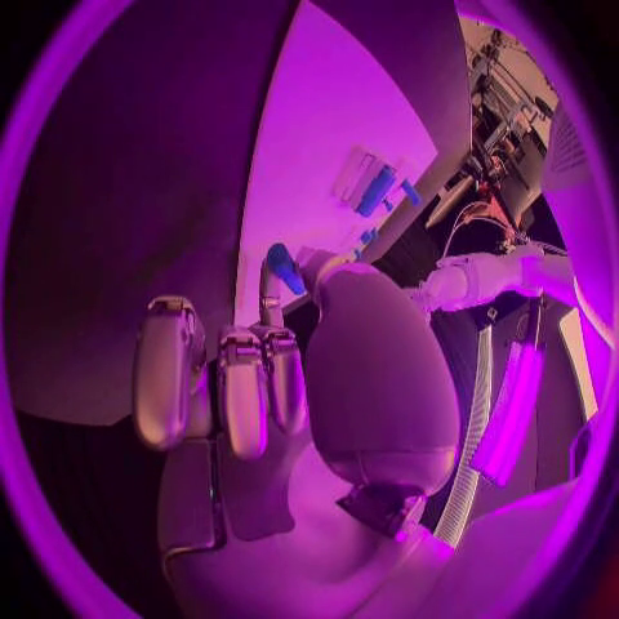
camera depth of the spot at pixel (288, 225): 19 centimetres
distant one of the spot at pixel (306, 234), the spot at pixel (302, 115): the spot at pixel (306, 234)
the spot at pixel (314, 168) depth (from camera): 14 centimetres
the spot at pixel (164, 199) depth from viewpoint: 9 centimetres
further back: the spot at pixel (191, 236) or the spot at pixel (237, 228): the spot at pixel (237, 228)
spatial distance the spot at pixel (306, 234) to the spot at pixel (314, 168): 9 centimetres
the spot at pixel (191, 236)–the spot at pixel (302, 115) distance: 12 centimetres
